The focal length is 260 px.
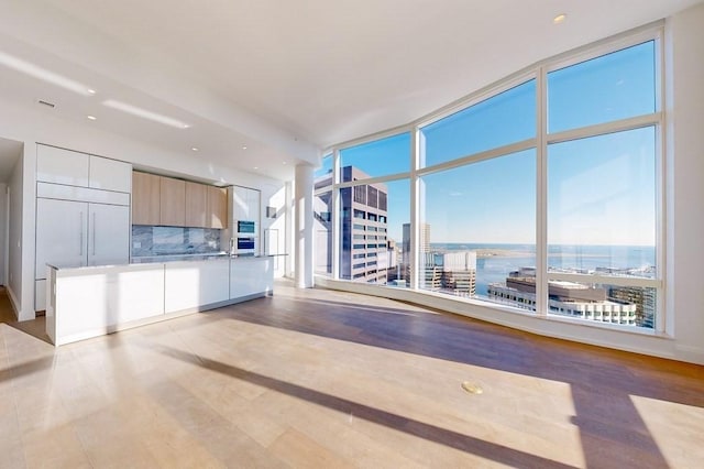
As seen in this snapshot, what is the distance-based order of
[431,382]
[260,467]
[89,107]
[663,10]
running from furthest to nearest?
1. [89,107]
2. [663,10]
3. [431,382]
4. [260,467]

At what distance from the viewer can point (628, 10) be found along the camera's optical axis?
2707 millimetres

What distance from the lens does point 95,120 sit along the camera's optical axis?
395 centimetres

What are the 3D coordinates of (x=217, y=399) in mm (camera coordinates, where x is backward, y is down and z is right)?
(-1978, 1235, -1012)

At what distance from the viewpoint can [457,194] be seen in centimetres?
459

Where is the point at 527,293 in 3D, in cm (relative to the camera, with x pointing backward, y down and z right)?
(-369, 82, 246)

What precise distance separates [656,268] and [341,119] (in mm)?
4845

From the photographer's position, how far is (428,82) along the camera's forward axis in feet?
12.6

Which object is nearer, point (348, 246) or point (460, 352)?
point (460, 352)

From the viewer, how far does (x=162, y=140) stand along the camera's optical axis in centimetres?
476

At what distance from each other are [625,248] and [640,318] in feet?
2.65

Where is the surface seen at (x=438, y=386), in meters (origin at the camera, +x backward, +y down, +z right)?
(-2.20, 1.27, 0.72)

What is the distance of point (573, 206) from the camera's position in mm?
3363

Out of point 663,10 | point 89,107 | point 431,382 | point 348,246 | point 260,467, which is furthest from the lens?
point 348,246

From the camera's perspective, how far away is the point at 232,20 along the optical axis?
2.72m

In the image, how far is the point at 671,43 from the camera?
279 centimetres

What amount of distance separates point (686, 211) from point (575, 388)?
2244 mm

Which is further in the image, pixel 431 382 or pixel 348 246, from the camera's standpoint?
pixel 348 246

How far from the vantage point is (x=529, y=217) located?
369 centimetres

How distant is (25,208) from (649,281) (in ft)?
26.4

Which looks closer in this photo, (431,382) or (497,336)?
(431,382)

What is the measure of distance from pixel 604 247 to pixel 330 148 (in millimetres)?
5503

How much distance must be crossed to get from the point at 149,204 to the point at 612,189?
24.5 feet
